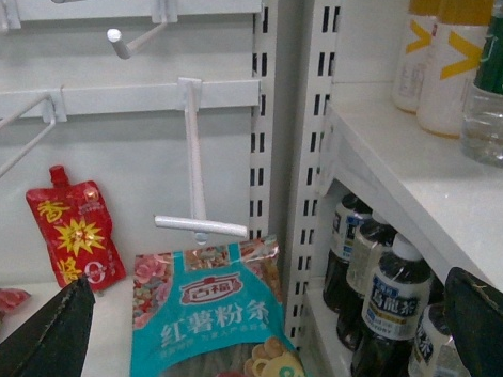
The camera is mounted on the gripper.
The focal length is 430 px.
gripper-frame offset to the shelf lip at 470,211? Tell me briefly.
Move 16.4cm right, 9.0cm down and 17.9cm forward.
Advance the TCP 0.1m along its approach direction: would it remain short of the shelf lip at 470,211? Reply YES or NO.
YES
